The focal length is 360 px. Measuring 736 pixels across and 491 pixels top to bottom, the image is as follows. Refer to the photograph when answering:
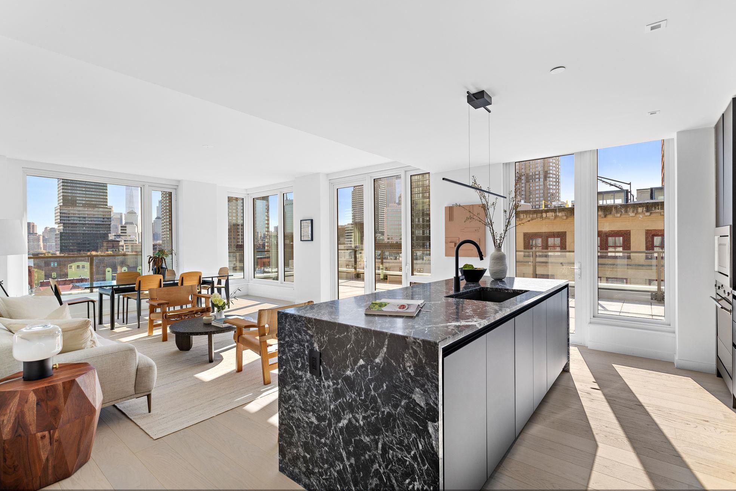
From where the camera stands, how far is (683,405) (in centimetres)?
292

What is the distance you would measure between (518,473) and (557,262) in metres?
3.44

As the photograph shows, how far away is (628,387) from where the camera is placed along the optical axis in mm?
3291

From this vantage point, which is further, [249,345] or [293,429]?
[249,345]

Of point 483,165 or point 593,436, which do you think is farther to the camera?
point 483,165

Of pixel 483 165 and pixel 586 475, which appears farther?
pixel 483 165

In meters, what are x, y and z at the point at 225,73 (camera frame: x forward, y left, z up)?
(2.49, 0.96, 1.16)

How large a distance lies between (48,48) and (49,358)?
1769 mm

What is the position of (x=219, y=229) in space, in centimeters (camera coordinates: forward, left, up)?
(884, 356, 39)

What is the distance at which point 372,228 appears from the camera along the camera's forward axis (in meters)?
6.73

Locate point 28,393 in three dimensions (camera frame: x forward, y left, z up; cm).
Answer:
(190, 174, -76)

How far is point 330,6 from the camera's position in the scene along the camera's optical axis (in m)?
1.81

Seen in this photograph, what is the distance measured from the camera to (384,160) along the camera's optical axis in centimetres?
622

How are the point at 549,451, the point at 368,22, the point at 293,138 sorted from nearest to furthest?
the point at 368,22, the point at 549,451, the point at 293,138

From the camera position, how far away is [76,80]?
3098 mm

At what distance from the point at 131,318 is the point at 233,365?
363 cm

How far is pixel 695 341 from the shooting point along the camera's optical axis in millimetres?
3697

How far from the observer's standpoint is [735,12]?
5.95 feet

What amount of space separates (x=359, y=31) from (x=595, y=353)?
4.39m

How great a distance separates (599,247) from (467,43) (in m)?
3.59

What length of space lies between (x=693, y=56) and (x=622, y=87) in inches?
18.8

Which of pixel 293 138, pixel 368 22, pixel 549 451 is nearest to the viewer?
pixel 368 22

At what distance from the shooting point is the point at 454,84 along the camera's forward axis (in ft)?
8.82
